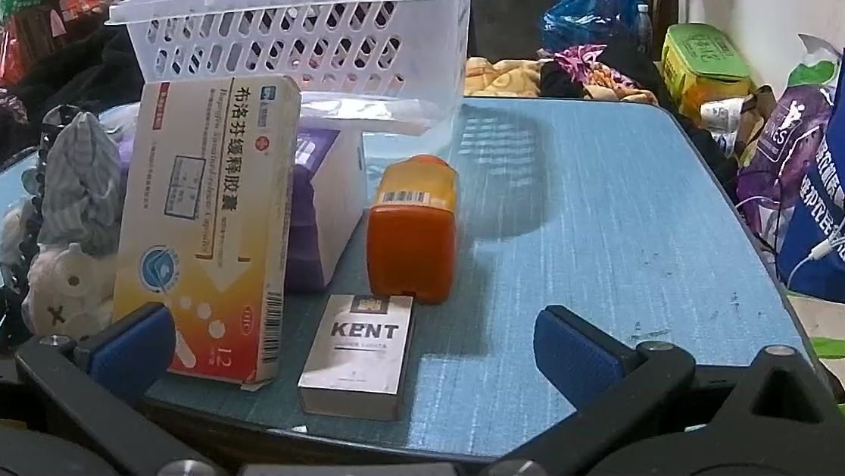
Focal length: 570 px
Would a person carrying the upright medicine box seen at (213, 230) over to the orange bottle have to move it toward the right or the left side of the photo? right
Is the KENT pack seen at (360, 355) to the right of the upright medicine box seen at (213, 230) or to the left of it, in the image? right
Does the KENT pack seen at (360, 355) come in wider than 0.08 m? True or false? false
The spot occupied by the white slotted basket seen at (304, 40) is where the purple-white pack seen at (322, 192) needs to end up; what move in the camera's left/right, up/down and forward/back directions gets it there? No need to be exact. 0.02 m left / 0.10 m up / 0.12 m forward
